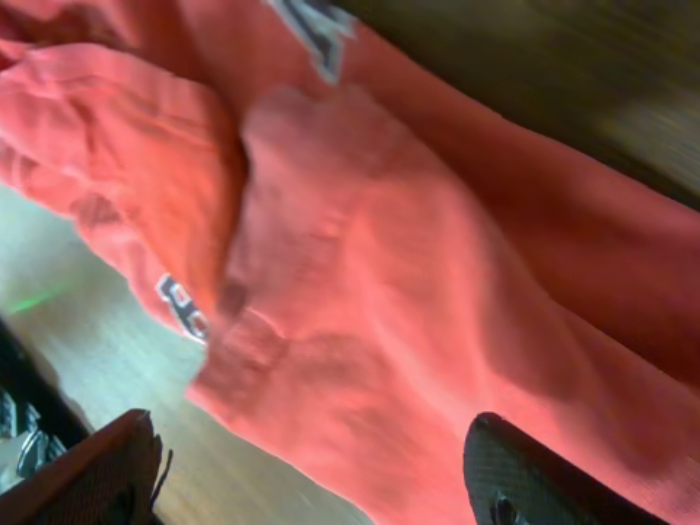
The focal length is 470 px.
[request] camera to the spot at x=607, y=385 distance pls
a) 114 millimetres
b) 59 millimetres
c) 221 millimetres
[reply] a
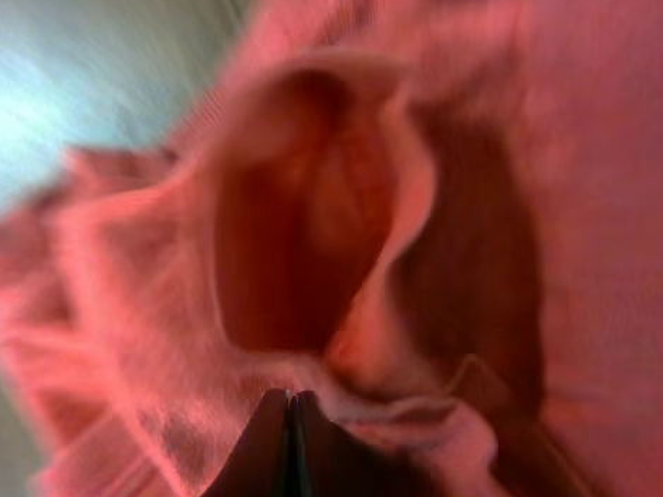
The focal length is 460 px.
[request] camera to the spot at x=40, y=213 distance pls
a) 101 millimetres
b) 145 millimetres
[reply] a
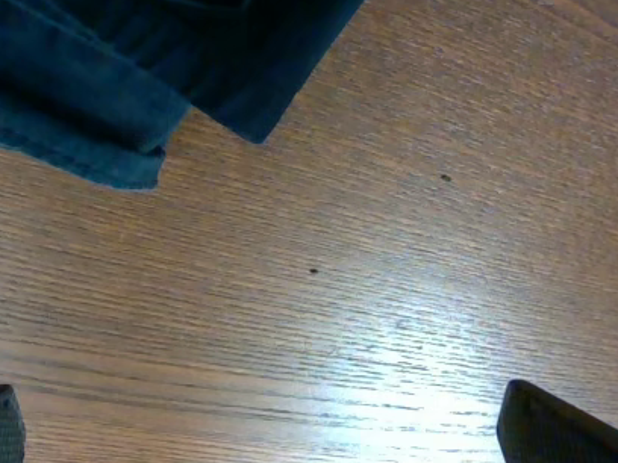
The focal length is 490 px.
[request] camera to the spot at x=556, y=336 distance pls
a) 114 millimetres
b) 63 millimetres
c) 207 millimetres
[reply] c
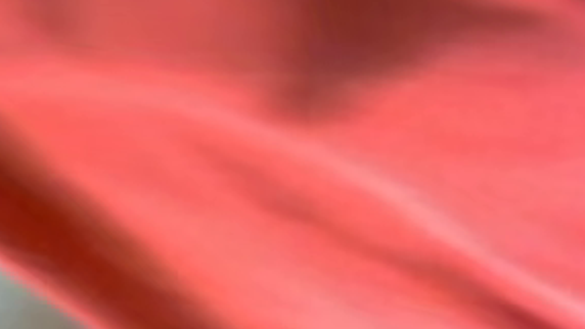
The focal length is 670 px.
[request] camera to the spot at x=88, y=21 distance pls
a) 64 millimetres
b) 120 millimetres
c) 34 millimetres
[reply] b
